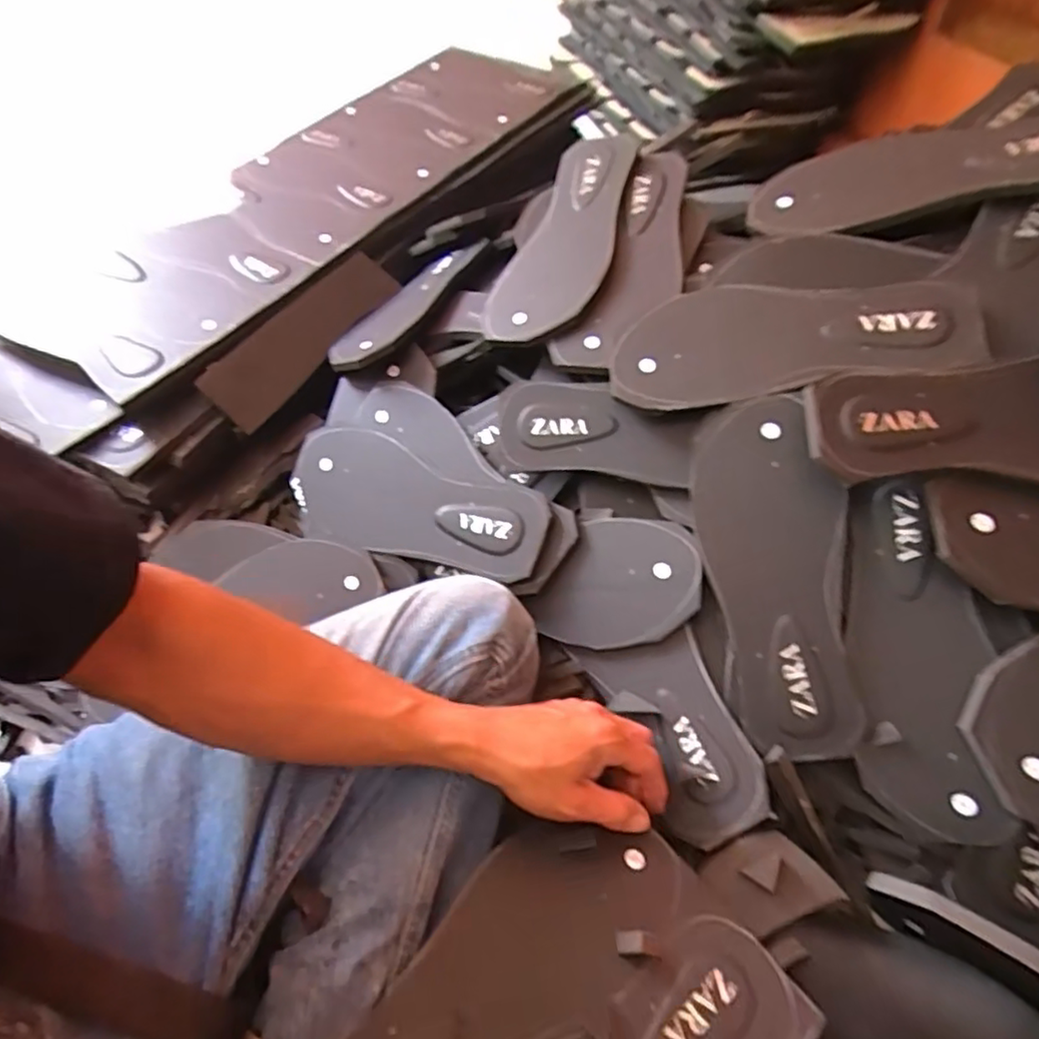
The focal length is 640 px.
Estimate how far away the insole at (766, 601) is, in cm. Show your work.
Edges: (768, 396), (798, 760)
Actual size ≈ 25.7 cm
Size in the image = √((798 − 768)² + (760 − 396)²) = 365 px
Depth = focal length × actual size ÷ size in the image = 640 × 25.7 ÷ 365 = 45.1 cm
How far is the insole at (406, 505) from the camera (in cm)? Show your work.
Edges: (292, 472), (547, 533)
Actual size ≈ 23.2 cm
Size in the image = √((547 − 292)² + (533 − 472)²) = 262 px
Depth = focal length × actual size ÷ size in the image = 640 × 23.2 ÷ 262 = 56.7 cm
